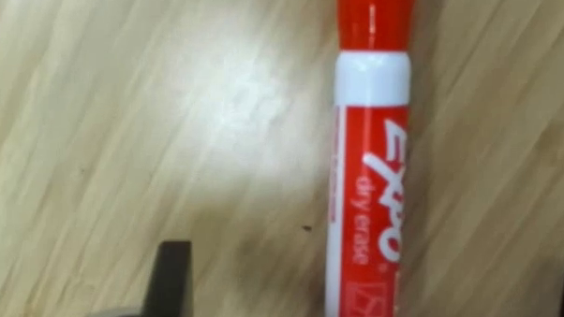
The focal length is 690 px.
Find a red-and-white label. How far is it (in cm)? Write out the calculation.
Pixel: (377, 125)
Edge pixels: (341, 240), (400, 242)
Size in pixels = √((400 - 341)² + (242 - 240)²) = 59 px
Real size ≈ 1.3 cm
Depth = focal length · real size / size in pixels = 690 · 1.3 / 59 = 15.2 cm
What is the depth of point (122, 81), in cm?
17.1
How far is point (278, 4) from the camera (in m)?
0.161
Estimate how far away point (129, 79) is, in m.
0.170
